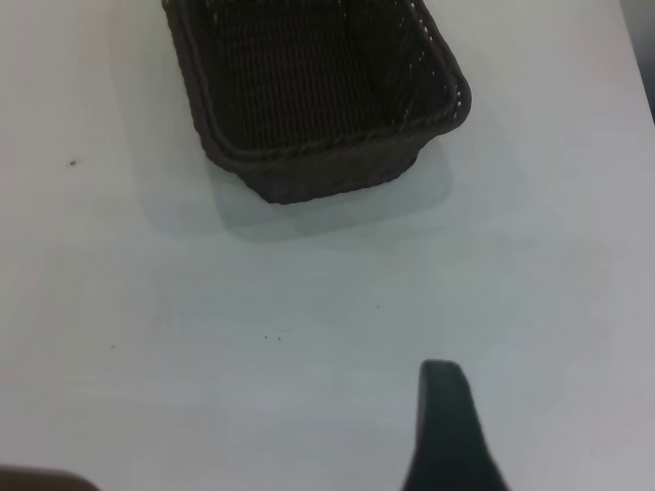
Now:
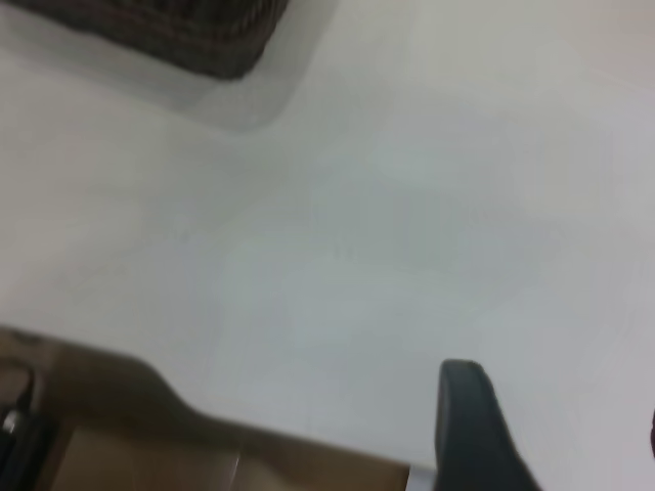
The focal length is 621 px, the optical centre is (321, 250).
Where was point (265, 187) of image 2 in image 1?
[189, 285]
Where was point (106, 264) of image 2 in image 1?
[32, 380]
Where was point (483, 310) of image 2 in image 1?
[410, 377]
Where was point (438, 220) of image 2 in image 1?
[358, 297]
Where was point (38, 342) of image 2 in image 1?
out of view
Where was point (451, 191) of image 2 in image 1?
[366, 270]
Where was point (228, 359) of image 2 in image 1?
[165, 461]
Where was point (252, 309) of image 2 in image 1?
[185, 406]
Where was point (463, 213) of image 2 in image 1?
[379, 288]
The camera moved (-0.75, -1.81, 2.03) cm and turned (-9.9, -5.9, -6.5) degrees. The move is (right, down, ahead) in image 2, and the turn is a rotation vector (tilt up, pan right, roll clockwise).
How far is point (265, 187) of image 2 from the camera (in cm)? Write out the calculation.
Match in image 1: (189, 285)
Lens distortion: small
With the camera's turn undone = (189, 285) rotated by (9.9, 5.9, 6.5) degrees = (257, 166)
Disparity in y = 166 - 187 = -21 px
Pixels from centre = 166 - 250 = -84 px
Depth = (focal length * move down - pixels from centre * move ahead) / disparity = (621 * (-1.81) - (-84) * 2.03) / (-21) = (-1124.01 - (-170.52)) / (-21) = -953.49 / (-21) = 45.4 cm
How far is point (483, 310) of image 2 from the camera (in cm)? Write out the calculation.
Match in image 1: (410, 377)
Lens distortion: small
With the camera's turn undone = (410, 377) rotated by (9.9, 5.9, 6.5) degrees = (465, 282)
Disparity in y = 282 - 310 = -28 px
Pixels from centre = 282 - 250 = 32 px
Depth = (focal length * move down - pixels from centre * move ahead) / disparity = (621 * (-1.81) - 32 * 2.03) / (-28) = (-1124.01 - 64.96) / (-28) = -1188.97 / (-28) = 42.5 cm
